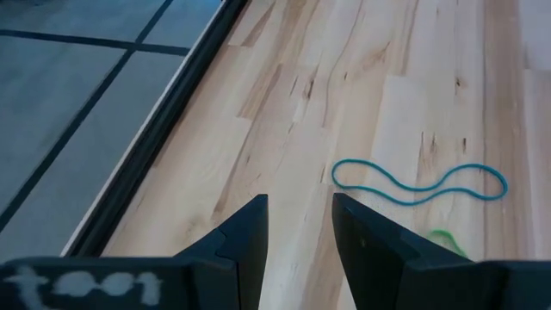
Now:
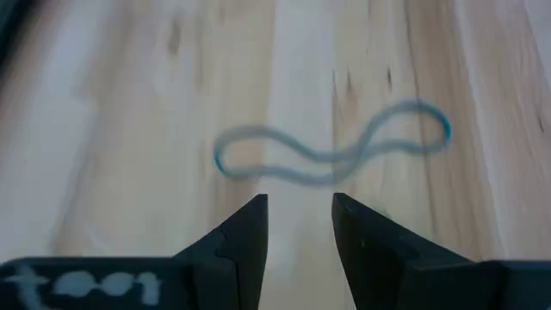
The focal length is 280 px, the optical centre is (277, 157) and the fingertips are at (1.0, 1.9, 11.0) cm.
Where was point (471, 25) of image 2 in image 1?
[536, 119]
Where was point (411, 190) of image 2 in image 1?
[470, 222]
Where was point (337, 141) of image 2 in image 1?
[420, 179]
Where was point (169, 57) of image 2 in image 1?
[304, 102]
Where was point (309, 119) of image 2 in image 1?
[401, 160]
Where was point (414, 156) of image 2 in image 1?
[476, 200]
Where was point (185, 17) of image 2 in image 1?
[318, 76]
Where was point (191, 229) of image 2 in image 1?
[306, 220]
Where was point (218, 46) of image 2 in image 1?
[340, 99]
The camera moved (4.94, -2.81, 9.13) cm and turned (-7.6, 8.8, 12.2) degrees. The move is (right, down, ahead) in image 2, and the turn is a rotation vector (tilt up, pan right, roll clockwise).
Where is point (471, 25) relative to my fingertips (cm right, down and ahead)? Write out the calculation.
Same point in image 1: (536, 119)
Lens distortion: small, but the parallax is too slight for a reliable depth
Depth ≈ 19.3 cm
Right of the camera ≈ 13.6 cm
Down from the camera ≈ -9.3 cm
From the fingertips = (right, down, depth) − fingertips = (13.6, -9.3, 19.3) − (1.0, 1.9, 11.0) = (12.6, -11.2, 8.3) cm
Would the fingertips close on that exact spot? no
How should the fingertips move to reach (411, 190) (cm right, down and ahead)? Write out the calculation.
Same point in image 1: (470, 222)
Lens distortion: small
Without the rotation = (470, 222) rotated by (7.6, -8.8, -12.2) degrees = (415, 147)
Shift in y = 147 − 190 = -43 px
Pixels from centre = 147 − 157 = -10 px
Depth = (focal length × move down − pixels from centre × move ahead) / shift = (280 × (-2.81) − (-10) × 9.13) / (-43) = (-786.8 − (-91.3)) / (-43) = -695.5 / (-43) = 16.2 cm
Right of the camera = (x − centre x) × depth / focal length = (411 − 277) × 16.2 / 280 = 7.8 cm
Down from the camera = (y − centre y) × depth / focal length = (190 − 157) × 16.2 / 280 = 1.9 cm
From the fingertips = (right, down, depth) − fingertips = (7.8, 1.9, 16.2) − (1.0, 1.9, 11.0) = (6.8, 0.0, 5.2) cm
Would the fingertips close on that exact spot? no
